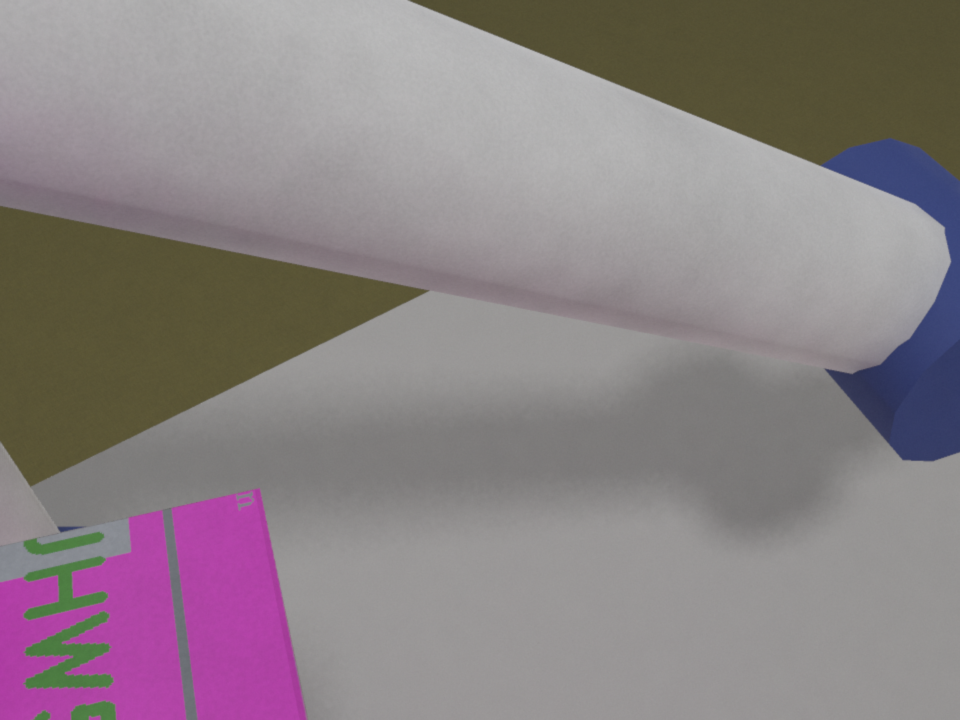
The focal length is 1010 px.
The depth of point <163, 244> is 1908 mm.
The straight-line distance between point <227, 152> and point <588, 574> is 363 mm.
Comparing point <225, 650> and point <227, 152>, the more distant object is point <227, 152>.
